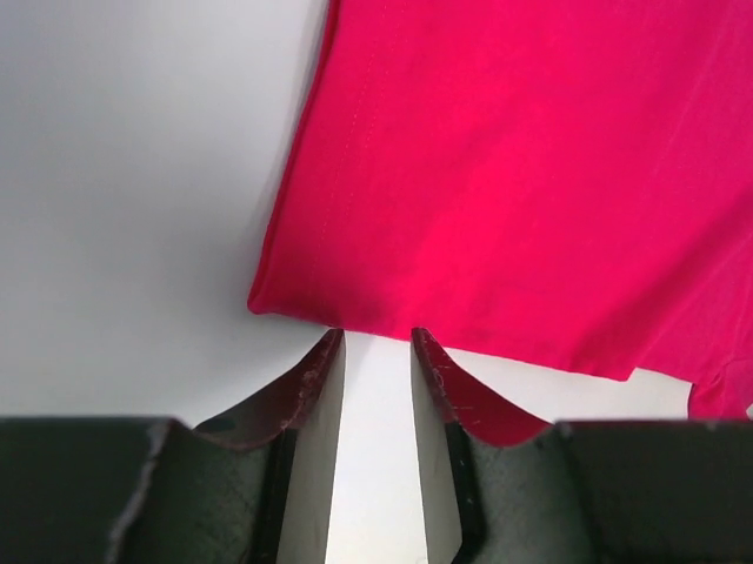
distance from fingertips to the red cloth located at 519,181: 9 cm
